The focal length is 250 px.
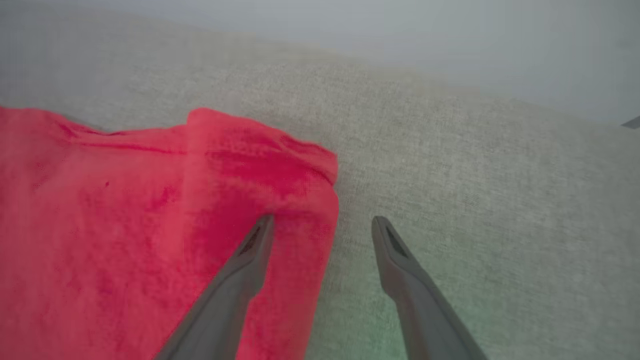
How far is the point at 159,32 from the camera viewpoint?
195 mm

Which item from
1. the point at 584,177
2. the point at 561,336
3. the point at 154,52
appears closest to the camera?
the point at 561,336

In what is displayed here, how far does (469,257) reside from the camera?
0.404ft

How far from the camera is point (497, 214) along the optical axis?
0.429 feet

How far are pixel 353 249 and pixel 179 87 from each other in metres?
0.156

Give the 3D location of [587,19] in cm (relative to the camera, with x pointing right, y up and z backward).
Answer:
(23.5, 14.0, -20.1)

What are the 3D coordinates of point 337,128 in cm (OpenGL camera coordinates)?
(1.1, 3.1, -15.2)

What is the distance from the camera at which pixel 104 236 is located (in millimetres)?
125

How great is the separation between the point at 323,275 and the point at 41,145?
190 millimetres

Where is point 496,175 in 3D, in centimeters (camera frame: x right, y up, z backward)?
(10.1, 0.2, -13.9)

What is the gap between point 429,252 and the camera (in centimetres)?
12.4

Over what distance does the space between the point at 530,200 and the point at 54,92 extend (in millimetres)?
318

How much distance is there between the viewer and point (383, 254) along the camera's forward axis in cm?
9.3

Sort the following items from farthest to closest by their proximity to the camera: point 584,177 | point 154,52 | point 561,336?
point 154,52
point 584,177
point 561,336

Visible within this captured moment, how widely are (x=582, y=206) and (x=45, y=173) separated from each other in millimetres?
309

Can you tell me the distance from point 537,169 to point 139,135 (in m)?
0.236

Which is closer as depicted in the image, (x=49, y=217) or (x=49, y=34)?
(x=49, y=217)

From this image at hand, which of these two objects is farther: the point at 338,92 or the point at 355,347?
the point at 338,92

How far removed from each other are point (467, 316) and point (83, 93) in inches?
10.68

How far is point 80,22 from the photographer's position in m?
0.204

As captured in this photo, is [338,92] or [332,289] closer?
[332,289]

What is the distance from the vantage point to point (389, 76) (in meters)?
0.173

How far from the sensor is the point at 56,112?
0.163m
